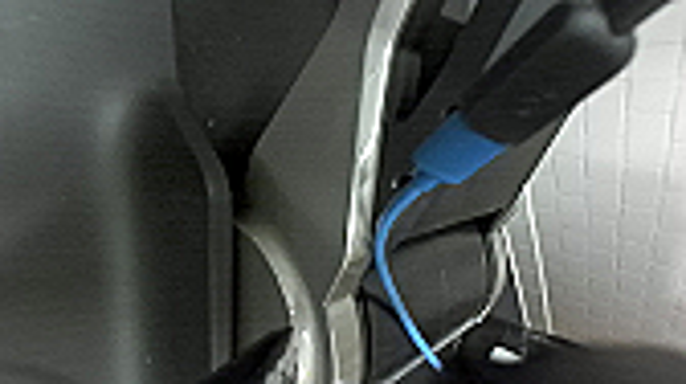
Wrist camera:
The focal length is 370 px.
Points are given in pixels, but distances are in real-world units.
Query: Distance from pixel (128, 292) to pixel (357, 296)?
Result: 11.0 cm
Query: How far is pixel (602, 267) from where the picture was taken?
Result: 123.1 cm
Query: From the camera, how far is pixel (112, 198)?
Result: 16.8 cm
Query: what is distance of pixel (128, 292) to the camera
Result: 17.4 cm
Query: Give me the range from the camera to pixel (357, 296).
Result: 15.4 cm
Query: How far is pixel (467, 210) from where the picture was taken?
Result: 18.3 cm
